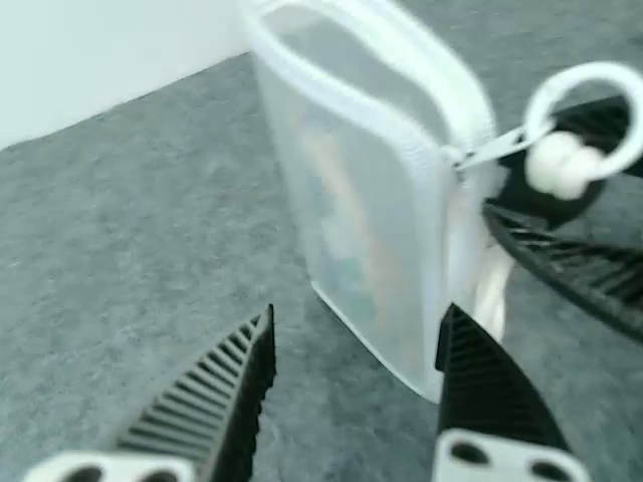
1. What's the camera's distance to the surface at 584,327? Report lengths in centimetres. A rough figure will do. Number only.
27
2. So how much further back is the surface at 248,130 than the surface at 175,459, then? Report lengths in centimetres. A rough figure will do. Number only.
29
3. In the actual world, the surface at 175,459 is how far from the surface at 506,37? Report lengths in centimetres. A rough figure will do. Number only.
41
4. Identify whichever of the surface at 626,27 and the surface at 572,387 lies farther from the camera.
surface at 626,27
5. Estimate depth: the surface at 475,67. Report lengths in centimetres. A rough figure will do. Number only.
37
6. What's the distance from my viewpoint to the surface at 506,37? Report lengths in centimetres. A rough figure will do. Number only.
38
